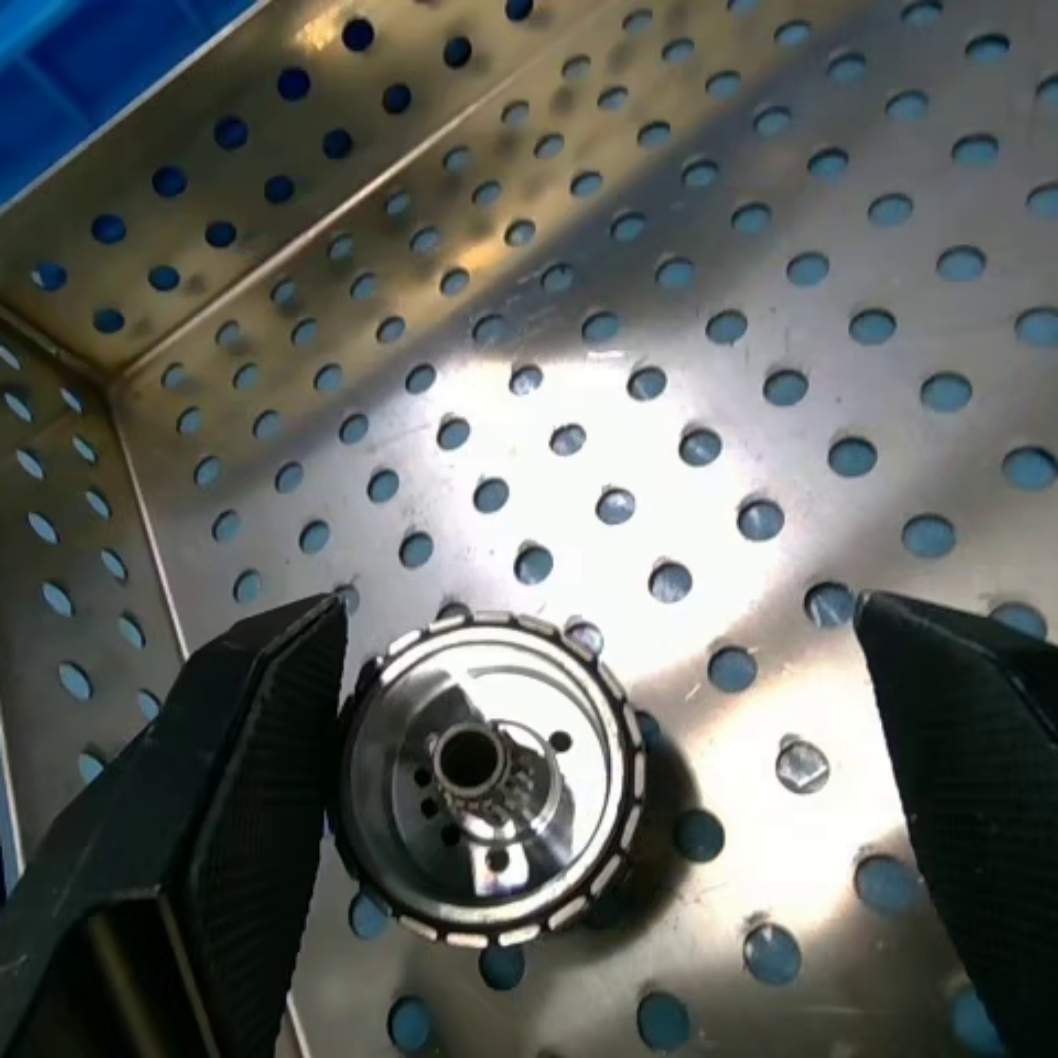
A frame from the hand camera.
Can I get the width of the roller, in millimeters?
Roughly 32 mm

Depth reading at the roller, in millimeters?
Roughly 91 mm

